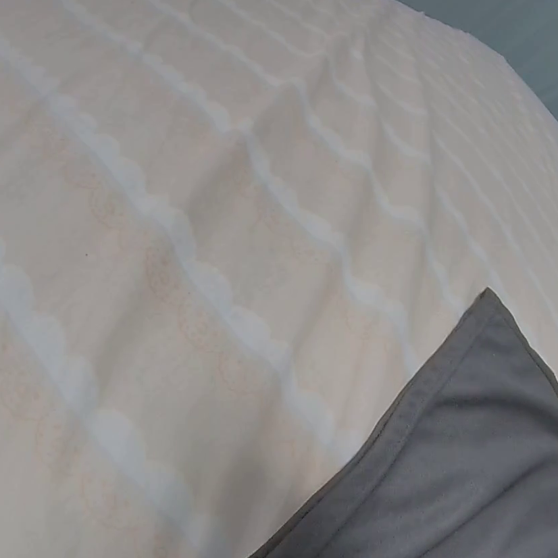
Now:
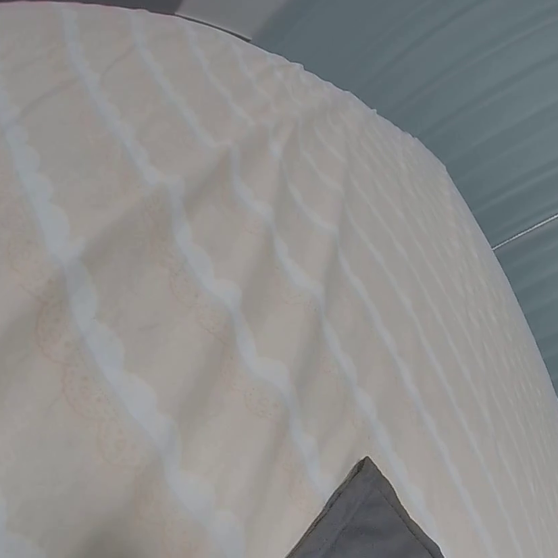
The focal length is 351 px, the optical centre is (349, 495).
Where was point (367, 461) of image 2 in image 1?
[488, 290]
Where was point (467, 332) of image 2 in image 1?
[556, 208]
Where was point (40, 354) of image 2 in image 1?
[238, 191]
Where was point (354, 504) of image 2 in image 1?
[482, 320]
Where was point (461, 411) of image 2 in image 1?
out of view
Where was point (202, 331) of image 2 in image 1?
[348, 183]
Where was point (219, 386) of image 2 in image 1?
[370, 221]
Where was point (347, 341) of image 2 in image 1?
[455, 201]
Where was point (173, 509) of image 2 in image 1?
[352, 299]
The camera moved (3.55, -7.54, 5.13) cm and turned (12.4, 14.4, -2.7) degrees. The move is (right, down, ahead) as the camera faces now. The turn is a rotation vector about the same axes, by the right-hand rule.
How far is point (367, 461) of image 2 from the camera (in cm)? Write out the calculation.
Match in image 1: (488, 290)
Lens distortion: too large to triangulate
Depth by eye ≈ 24.2 cm
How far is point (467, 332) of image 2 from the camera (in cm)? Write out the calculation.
Match in image 1: (556, 208)
Lens distortion: too large to triangulate
Depth by eye ≈ 49.4 cm
